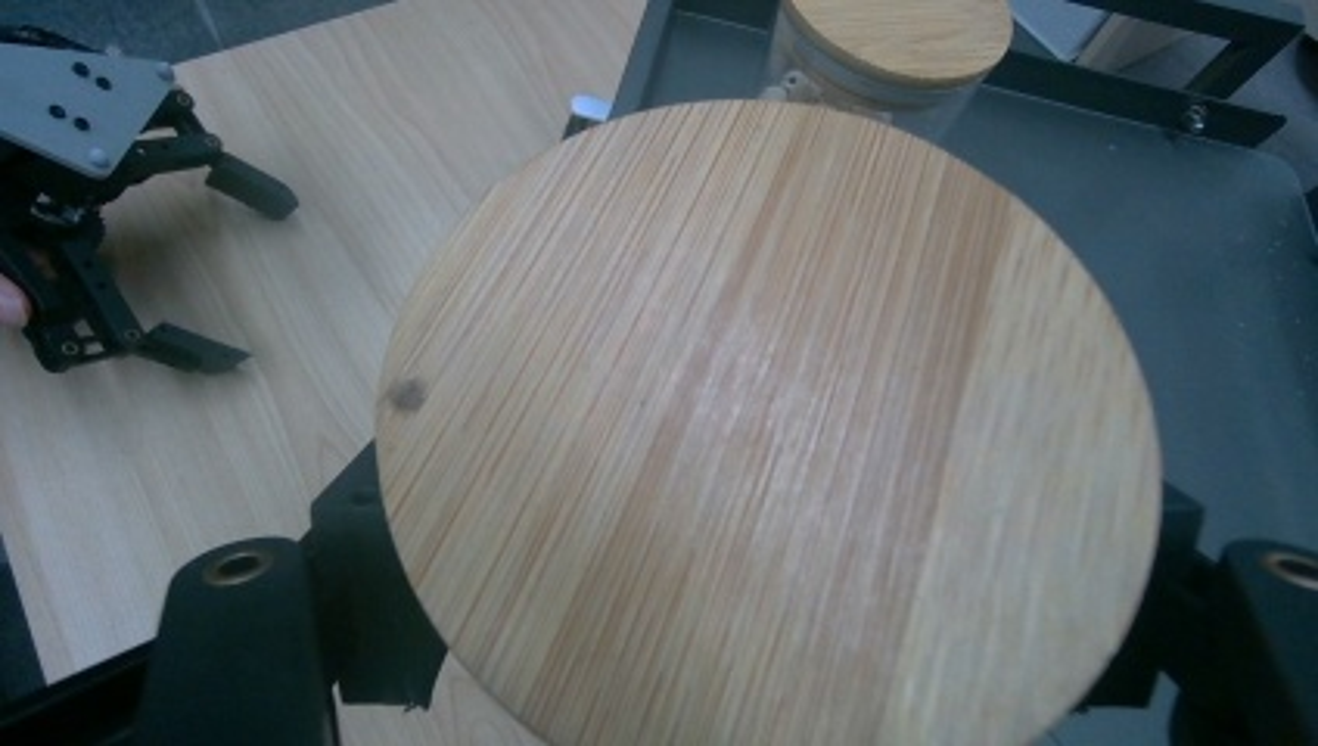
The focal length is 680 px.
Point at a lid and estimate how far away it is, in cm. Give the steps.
Location: (763, 421)
Endpoints: (377, 422), (1154, 422)
Apparent span = 1154 - 377 = 777 px
True span ~ 7.9 cm
Distance = focal length * true span / apparent span = 680 * 7.9 / 777 = 6.9 cm
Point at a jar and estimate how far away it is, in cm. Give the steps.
Location: (893, 48)
Endpoints: (769, 69), (990, 69)
Apparent span = 990 - 769 = 221 px
True span ~ 5.7 cm
Distance = focal length * true span / apparent span = 680 * 5.7 / 221 = 17.5 cm
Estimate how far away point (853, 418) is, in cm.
6.9
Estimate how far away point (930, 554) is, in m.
0.06
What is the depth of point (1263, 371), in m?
0.25
